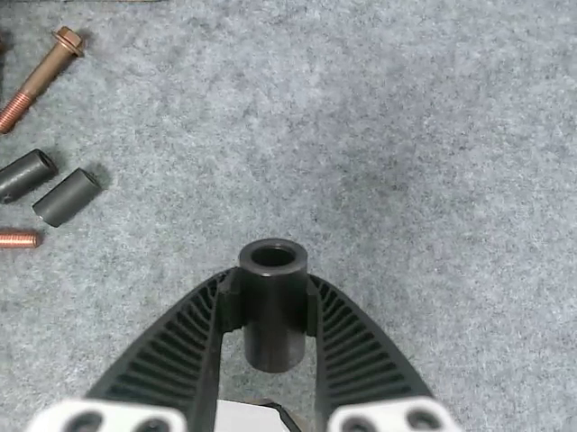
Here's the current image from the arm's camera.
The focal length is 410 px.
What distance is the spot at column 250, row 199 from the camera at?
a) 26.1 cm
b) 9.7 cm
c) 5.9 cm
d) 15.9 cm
a
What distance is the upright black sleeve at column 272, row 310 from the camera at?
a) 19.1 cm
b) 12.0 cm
b
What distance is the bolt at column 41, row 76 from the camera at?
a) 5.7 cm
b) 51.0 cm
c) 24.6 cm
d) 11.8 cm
c
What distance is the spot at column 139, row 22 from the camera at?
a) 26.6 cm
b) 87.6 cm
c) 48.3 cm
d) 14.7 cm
a
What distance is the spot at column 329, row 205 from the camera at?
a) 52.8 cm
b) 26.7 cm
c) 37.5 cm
b
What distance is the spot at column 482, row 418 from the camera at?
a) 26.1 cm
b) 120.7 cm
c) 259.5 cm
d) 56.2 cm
a
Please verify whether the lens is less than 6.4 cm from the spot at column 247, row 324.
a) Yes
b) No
b
